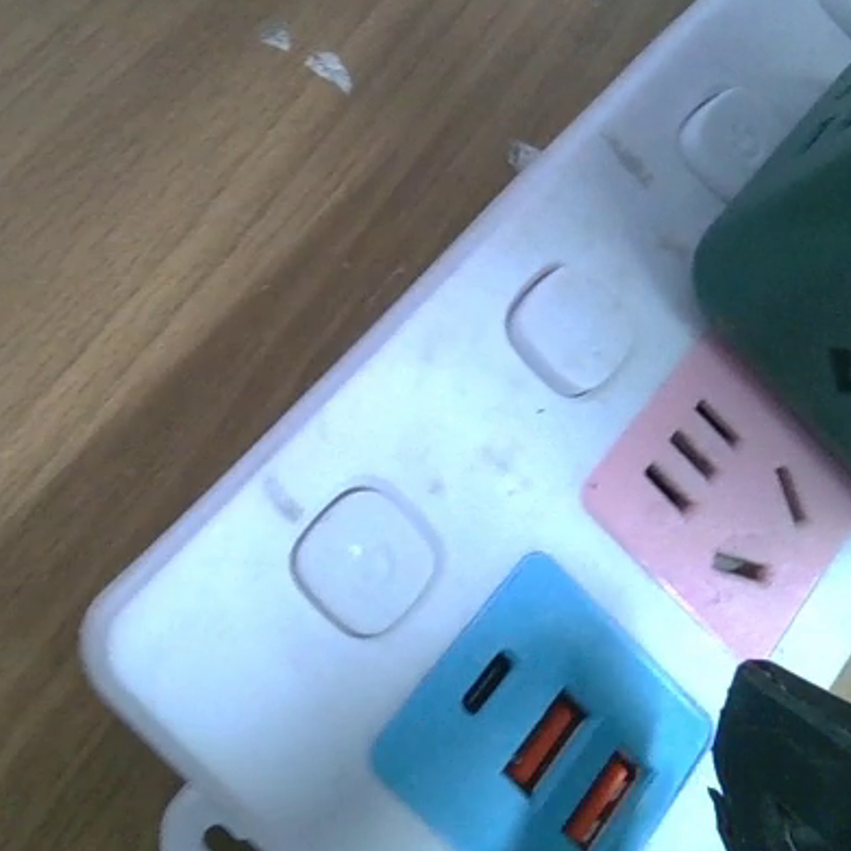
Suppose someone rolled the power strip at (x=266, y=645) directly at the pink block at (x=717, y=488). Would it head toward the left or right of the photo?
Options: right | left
right
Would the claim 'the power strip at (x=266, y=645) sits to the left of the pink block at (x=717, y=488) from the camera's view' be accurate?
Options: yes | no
yes
